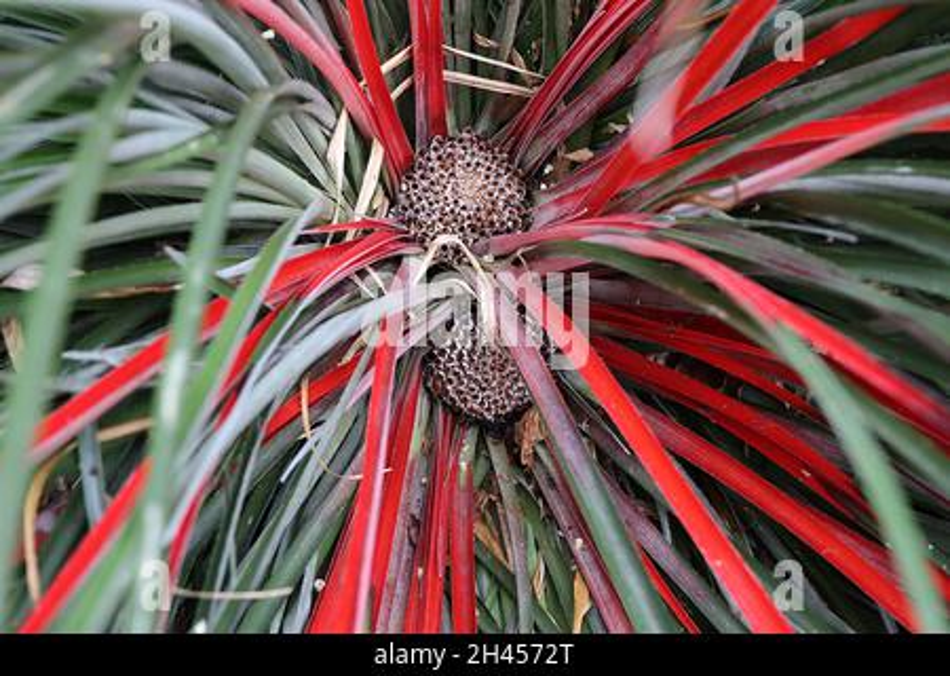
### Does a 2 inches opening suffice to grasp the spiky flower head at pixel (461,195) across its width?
No.

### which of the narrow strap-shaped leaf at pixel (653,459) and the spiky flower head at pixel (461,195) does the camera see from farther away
The spiky flower head.

